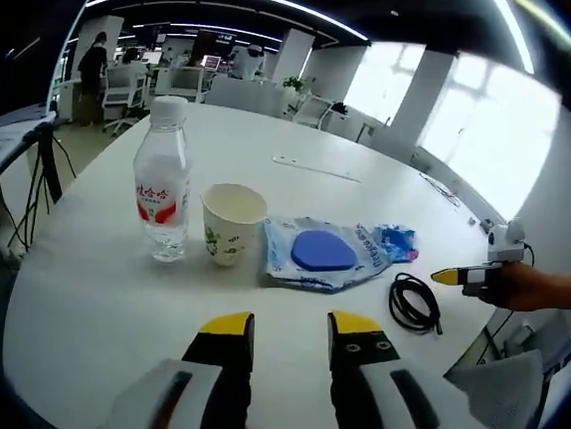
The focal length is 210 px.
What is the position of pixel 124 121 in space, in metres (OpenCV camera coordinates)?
(-2.220, -1.297, 2.054)

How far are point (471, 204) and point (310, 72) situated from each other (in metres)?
6.081

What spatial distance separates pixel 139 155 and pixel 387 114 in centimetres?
391.3

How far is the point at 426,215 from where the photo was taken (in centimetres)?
65.0

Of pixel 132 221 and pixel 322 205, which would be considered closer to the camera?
pixel 132 221

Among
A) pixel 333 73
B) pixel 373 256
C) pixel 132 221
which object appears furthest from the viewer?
pixel 333 73

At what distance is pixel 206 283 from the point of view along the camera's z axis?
212 mm

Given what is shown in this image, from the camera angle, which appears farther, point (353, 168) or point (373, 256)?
point (353, 168)

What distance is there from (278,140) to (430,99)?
9.502 ft

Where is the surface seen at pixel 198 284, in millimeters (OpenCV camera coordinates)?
(-96, 75, 208)

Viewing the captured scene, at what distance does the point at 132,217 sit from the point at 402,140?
1997 mm

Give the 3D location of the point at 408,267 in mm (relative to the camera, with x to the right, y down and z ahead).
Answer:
(244, 103, 358)

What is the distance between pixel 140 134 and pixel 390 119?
361.3 centimetres

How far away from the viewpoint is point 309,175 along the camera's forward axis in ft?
1.763

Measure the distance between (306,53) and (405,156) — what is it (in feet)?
17.559

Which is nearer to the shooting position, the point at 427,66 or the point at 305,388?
the point at 305,388

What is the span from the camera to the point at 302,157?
2.062ft

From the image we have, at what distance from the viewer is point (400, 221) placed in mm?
513

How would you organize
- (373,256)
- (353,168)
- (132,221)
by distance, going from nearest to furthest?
1. (132,221)
2. (373,256)
3. (353,168)

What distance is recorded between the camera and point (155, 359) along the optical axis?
0.126m

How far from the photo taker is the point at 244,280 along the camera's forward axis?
23.3cm

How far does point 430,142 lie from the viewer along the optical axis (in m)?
2.326

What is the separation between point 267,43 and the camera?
4.866 meters
